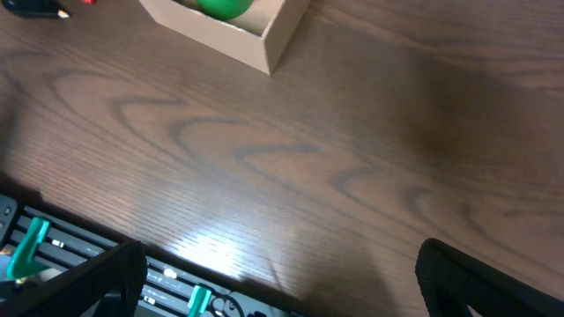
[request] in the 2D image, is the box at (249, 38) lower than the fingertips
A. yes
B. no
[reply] B.
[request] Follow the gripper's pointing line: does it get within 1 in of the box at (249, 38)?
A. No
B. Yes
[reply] A.
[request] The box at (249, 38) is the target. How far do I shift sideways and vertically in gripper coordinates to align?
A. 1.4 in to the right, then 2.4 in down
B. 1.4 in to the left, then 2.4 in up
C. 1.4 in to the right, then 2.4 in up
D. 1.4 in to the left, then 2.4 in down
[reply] B.
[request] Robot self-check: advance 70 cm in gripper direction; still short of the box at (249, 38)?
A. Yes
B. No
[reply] B.
